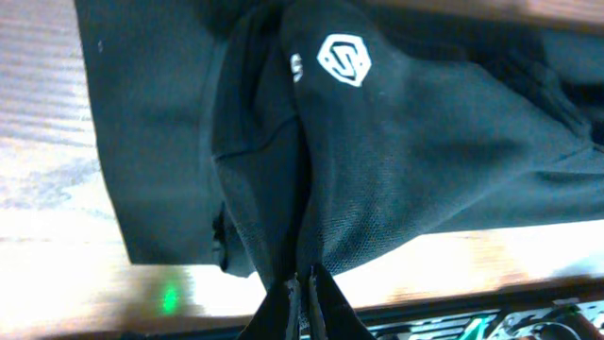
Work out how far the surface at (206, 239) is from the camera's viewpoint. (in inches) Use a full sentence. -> The surface at (206, 239) appears at a camera distance of 9.2 in.
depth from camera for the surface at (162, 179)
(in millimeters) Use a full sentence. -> The distance between the lens and the surface at (162, 179) is 196 mm.
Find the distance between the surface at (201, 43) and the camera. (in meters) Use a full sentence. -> From the viewpoint of this photo, the surface at (201, 43) is 0.158 m away.
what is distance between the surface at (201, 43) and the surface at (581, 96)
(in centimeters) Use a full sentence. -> A string stretched from the surface at (201, 43) to the surface at (581, 96) would measure 27.0 cm.
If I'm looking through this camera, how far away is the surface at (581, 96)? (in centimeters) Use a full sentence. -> The surface at (581, 96) has a depth from the camera of 22.7 cm.
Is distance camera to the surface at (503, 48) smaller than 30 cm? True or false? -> True
